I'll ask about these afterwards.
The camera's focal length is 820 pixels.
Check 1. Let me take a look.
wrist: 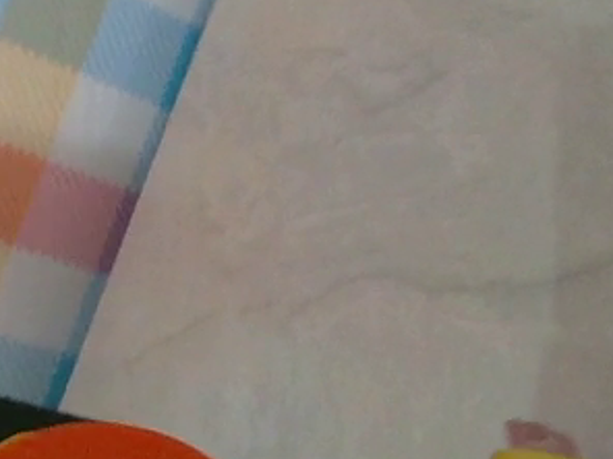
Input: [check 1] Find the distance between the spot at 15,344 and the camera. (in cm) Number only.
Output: 75.7
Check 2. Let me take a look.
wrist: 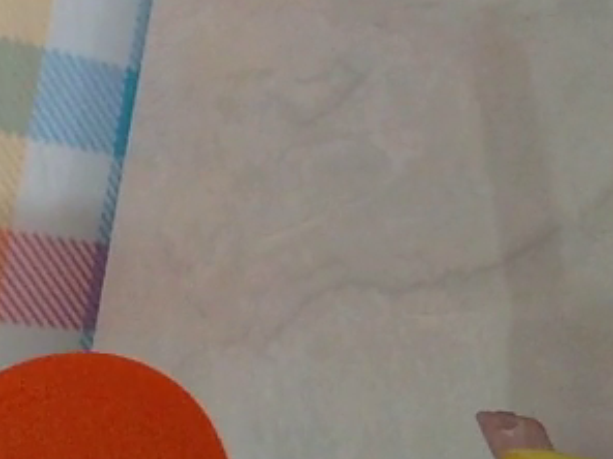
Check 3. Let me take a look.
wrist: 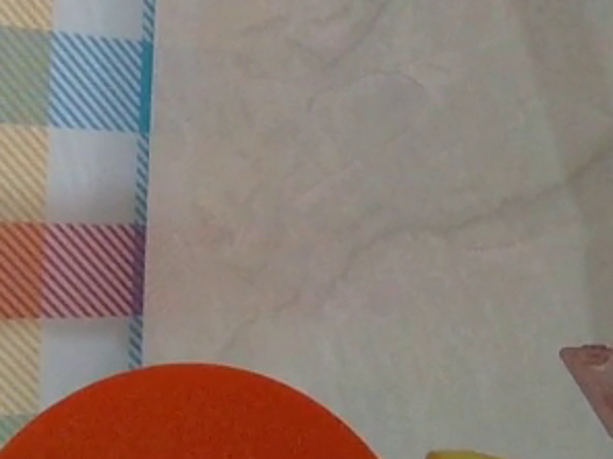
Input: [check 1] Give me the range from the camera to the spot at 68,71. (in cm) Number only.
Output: 72.9
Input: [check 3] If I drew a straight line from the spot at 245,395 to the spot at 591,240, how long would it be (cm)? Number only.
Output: 25.7
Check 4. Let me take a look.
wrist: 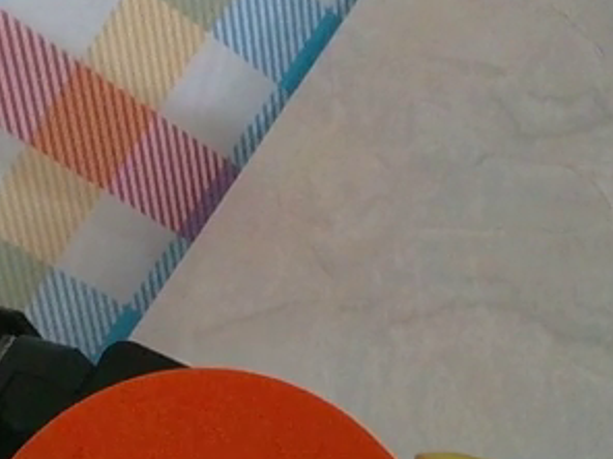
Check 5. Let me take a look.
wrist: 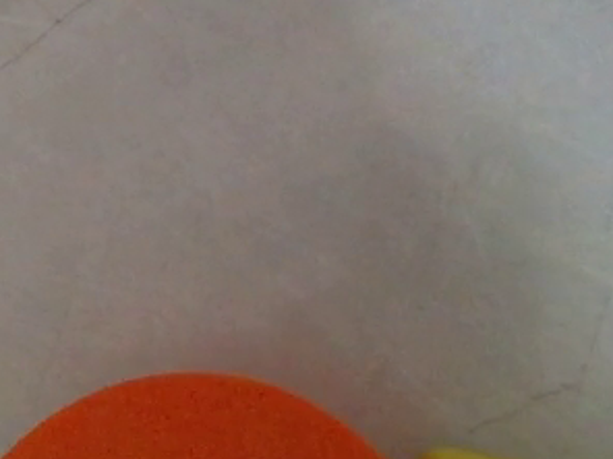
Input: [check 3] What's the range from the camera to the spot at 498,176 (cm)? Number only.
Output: 35.7
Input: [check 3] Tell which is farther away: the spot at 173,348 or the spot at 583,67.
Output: spot at 173,348
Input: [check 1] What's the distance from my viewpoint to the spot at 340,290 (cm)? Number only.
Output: 47.1
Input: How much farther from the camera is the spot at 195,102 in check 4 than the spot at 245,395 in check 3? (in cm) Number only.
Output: 67.1
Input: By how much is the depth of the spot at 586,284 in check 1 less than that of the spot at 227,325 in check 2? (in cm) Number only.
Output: 18.0
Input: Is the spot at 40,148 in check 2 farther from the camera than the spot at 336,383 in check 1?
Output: yes
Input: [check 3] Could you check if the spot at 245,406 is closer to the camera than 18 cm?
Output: yes
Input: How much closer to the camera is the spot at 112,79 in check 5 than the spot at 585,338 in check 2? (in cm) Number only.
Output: 22.5
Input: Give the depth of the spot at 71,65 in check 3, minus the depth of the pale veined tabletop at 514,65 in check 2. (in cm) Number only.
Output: 34.6
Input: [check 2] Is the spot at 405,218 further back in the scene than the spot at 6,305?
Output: no
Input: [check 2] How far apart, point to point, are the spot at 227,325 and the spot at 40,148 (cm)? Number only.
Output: 31.6
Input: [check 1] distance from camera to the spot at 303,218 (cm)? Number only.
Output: 52.1
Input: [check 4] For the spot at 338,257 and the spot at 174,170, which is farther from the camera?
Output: spot at 174,170
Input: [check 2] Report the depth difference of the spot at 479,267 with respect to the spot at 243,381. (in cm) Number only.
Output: -13.8
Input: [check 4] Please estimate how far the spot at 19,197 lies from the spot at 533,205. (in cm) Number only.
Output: 45.2
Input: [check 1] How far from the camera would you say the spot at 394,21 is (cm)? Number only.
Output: 51.0
